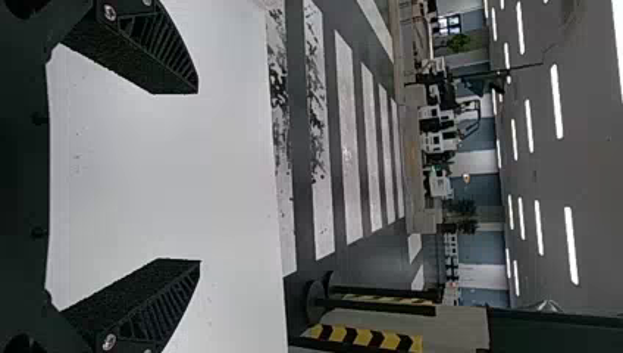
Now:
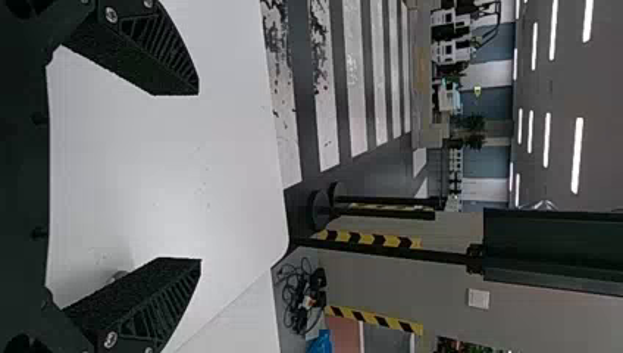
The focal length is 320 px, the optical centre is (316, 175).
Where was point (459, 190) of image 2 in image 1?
[456, 276]
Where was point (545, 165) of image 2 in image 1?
[541, 253]
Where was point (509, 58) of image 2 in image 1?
[492, 147]
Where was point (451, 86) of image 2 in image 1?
[441, 173]
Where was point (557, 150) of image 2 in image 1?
[551, 238]
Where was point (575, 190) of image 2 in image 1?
[575, 281]
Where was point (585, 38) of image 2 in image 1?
[559, 135]
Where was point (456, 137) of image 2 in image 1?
[449, 221]
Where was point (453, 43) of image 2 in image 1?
[440, 134]
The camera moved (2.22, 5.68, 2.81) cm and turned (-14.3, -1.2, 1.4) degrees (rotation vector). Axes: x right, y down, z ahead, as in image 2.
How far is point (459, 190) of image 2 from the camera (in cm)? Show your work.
In image 1: (456, 276)
Lens distortion: small
Corrected for the turn = (456, 276) rotated by (14.3, 1.2, -1.4) degrees = (459, 190)
Parallax in x = 459 - 459 = 0 px, too small to triangulate
Depth by eye ~ 1360.2 cm
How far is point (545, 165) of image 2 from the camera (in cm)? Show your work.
In image 1: (541, 253)
Lens distortion: small
Corrected for the turn = (541, 253) rotated by (14.3, 1.2, -1.4) degrees = (546, 167)
Parallax in y = 167 - 165 = 2 px, too small to triangulate
Depth by eye ~ 719.1 cm
